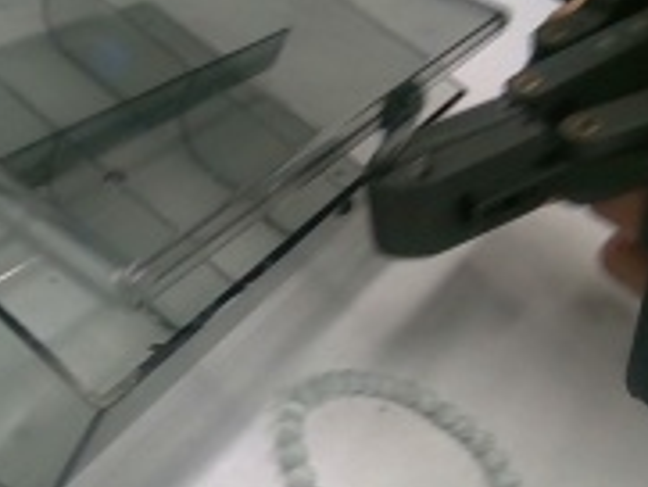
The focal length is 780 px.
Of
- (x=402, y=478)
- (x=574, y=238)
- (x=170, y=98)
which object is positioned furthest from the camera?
(x=574, y=238)

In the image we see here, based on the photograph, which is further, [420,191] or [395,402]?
[395,402]

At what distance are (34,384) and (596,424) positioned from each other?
0.183 metres

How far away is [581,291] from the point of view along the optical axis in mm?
297

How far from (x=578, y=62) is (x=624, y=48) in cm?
1.1

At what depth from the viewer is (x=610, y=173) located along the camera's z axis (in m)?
0.187

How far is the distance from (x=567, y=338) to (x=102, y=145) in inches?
6.46

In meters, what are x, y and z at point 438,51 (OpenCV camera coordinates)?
(0.034, -0.060, 0.255)

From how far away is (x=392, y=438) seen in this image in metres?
0.205

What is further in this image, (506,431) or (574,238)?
(574,238)

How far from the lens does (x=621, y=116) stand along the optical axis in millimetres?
186

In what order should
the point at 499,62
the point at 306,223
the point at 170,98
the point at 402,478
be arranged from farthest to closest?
the point at 499,62
the point at 170,98
the point at 402,478
the point at 306,223

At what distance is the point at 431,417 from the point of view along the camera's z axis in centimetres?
21.6

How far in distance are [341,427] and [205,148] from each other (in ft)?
0.307

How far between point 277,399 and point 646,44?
0.123 meters

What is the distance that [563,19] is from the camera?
218 millimetres

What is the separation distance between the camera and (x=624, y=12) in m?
0.215

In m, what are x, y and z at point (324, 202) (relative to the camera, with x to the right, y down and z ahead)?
(-0.001, -0.010, 0.188)

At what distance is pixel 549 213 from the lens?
0.329 m

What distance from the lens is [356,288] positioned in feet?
0.784

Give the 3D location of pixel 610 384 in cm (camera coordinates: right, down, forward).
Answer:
(8.7, 4.4, 26.7)

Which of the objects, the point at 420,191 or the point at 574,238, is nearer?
the point at 420,191

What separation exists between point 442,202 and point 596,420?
0.351 ft
